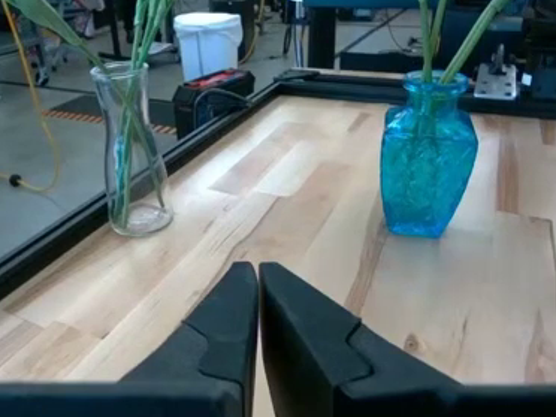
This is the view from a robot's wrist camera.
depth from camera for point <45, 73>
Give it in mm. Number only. 3929
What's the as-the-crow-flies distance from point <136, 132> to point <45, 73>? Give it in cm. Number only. 416.8
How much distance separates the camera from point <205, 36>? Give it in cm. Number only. 306.8
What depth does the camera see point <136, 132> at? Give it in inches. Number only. 15.2
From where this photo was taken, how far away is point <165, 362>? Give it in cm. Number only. 6.1
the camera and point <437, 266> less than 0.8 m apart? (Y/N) Y
